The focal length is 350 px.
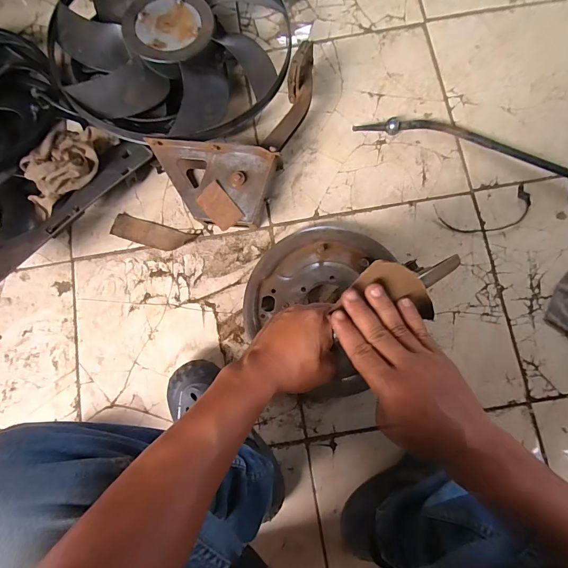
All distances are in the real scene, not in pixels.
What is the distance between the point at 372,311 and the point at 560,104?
2.363 ft

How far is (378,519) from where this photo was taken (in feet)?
1.623

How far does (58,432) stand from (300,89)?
640 mm

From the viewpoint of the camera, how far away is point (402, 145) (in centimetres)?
71.3

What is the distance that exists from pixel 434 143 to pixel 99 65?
664mm

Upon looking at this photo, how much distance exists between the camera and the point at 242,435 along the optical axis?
0.287 metres

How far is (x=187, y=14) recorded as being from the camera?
25.74 inches

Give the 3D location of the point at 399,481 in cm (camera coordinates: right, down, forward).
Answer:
(17.8, 30.4, 54.5)

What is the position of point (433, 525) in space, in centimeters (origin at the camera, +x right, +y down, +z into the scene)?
(17.9, 28.9, 42.3)

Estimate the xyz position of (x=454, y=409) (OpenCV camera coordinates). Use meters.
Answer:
(0.134, 0.099, 0.279)

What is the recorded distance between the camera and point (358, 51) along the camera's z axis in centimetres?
74.3

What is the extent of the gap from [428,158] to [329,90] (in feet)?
0.807

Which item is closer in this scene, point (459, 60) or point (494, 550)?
point (494, 550)

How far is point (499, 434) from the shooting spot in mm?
275

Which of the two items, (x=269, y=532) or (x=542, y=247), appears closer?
(x=269, y=532)

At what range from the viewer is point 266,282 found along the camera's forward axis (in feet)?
2.150

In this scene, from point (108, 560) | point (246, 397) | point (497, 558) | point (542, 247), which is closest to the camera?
point (108, 560)

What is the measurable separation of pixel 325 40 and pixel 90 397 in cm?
85.6

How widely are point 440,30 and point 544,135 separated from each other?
30.6 cm

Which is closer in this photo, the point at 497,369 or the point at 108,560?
the point at 108,560

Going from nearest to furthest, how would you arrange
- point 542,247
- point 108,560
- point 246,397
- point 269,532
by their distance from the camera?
1. point 108,560
2. point 246,397
3. point 269,532
4. point 542,247

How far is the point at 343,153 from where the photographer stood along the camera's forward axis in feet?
2.348

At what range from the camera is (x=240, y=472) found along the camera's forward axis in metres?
0.462
